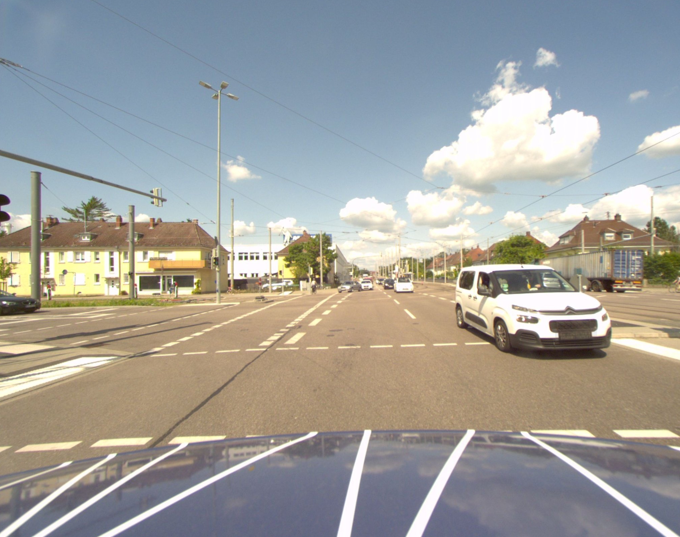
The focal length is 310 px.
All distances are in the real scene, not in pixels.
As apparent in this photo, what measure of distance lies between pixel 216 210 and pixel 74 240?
35.5 metres

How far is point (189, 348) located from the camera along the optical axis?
8.54 meters

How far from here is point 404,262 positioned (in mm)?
57077

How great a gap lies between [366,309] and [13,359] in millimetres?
11847

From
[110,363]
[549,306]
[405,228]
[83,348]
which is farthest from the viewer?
[405,228]

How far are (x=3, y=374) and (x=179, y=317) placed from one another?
860 cm

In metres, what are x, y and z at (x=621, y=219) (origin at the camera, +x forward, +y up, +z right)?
(46.99, 8.17, 47.20)

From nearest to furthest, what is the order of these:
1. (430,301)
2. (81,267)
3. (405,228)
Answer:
(430,301) → (405,228) → (81,267)

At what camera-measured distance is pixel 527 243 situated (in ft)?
190

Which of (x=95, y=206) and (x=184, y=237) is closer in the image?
(x=184, y=237)

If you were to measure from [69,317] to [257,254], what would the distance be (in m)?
61.7

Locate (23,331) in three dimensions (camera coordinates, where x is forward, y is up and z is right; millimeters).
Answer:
(12691, -2411, -11818)

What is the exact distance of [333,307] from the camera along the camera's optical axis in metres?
17.3

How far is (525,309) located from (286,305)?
15.6 metres

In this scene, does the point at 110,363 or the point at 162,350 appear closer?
the point at 110,363

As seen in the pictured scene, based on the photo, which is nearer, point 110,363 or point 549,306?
point 549,306

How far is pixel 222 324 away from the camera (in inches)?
493

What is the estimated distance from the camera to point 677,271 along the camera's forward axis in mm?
33905

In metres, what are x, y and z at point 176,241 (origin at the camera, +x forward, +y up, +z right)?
(43.12, 3.50, -21.38)

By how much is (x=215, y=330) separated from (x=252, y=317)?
3182mm

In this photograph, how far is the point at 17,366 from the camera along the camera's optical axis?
7338 mm

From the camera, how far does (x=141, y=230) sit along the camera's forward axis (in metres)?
45.7

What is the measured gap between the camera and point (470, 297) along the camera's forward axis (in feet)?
23.2
